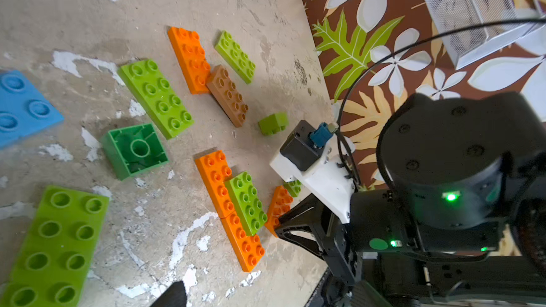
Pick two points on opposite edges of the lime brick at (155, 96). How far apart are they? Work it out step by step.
Physical span ≈ 3.0 cm
Edge pixels: (142, 106), (170, 86)
Apparent span = √((170 - 142)² + (106 - 86)²) = 34 px
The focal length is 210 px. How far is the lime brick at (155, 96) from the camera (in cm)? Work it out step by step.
Depth = focal length × physical span / apparent span = 210 × 3.0 / 34 = 18.5 cm
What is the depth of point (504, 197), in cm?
11.2
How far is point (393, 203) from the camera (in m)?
0.185
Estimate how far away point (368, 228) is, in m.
0.194
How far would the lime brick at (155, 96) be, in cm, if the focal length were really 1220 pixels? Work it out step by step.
Depth = focal length × physical span / apparent span = 1220 × 3.0 / 34 = 107.6 cm
